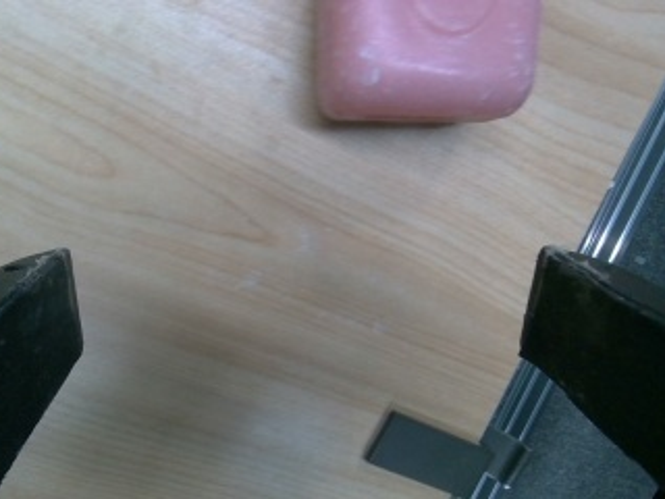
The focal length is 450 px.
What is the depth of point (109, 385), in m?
0.14
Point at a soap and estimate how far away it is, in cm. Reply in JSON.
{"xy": [427, 57], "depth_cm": 10.5}
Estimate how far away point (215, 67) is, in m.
0.13
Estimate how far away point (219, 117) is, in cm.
12.9
